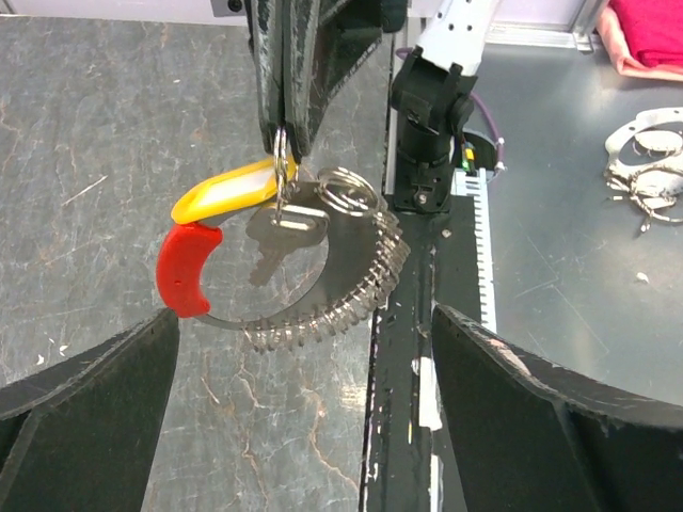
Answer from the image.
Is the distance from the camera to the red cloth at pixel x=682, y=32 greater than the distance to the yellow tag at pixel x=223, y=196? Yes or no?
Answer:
yes
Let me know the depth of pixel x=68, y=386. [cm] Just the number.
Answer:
8.2
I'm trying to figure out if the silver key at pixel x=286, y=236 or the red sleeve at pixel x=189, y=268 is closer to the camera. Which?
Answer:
silver key
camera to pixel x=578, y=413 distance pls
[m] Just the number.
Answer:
0.071
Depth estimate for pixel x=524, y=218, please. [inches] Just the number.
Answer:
23.0
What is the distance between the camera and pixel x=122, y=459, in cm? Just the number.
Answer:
10.0
